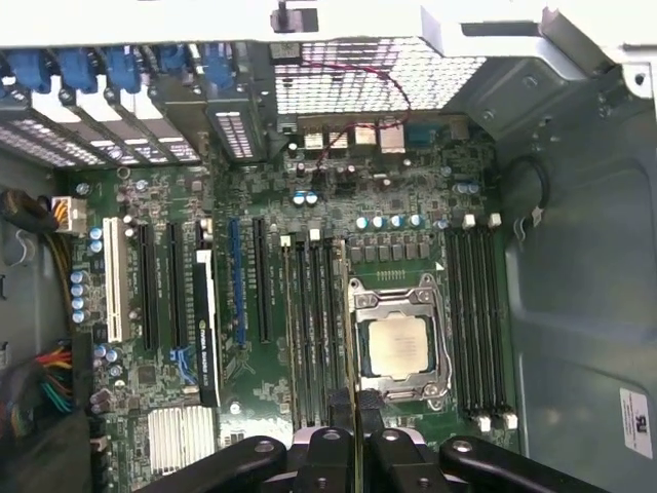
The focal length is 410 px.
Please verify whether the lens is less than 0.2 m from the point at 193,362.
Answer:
no
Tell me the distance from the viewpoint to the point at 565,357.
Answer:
0.254 m
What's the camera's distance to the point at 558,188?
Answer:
0.252 m
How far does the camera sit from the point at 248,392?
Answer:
0.295 m
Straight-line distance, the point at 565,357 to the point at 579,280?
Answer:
0.051 m
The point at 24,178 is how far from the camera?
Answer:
0.253 m
